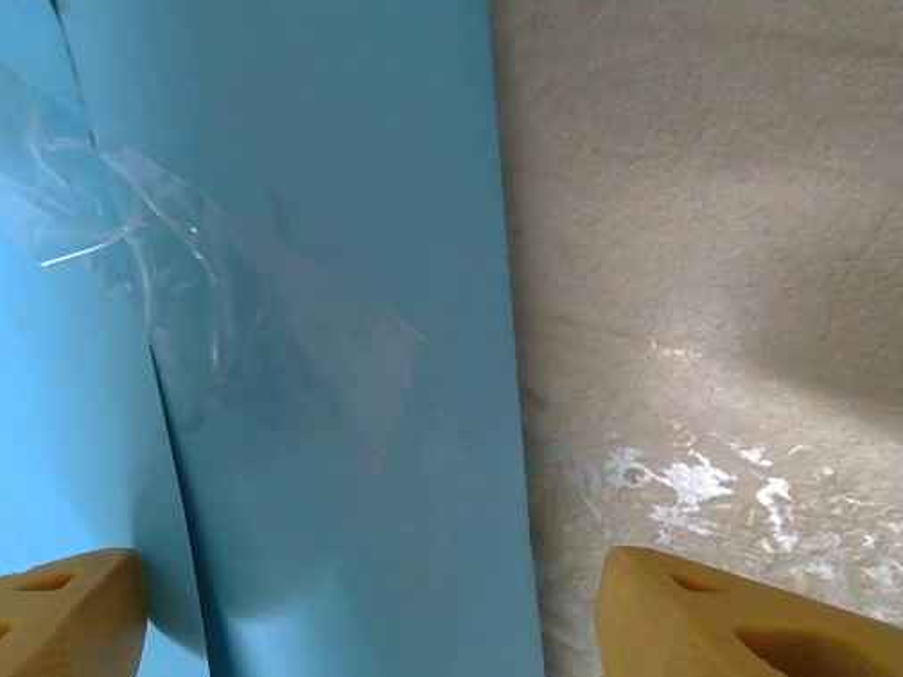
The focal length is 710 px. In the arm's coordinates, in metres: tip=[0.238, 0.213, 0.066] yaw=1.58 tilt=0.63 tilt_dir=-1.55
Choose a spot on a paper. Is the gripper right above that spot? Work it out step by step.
Paper: pixel (316, 135)
Going straight down, the gripper lands at: (480, 469)
Gap right in the image ≈ -0.016 m
Gap up in the image ≈ 0.055 m
Image right, in the arm's axes = (cos(yaw), sin(yaw)) = (cos(1.58), sin(1.58)) = (-0.009, 1.000)
Image up, in the arm's axes = (-sin(yaw), cos(yaw)) = (-1.000, -0.009)
Move = gap right × image right + gap up × image up = -0.016 × (-0.009, 1.000) + 0.055 × (-1.000, -0.009) = (-0.055, -0.016) m
Goal = tip + move = (0.238, 0.213) + (-0.055, -0.016) = (0.183, 0.197) m
Distance to move = √((-0.055)² + (-0.016)²) = 0.057 m
Lined up (within 0.02 m)? 0.057 ≥ 0.02, so no
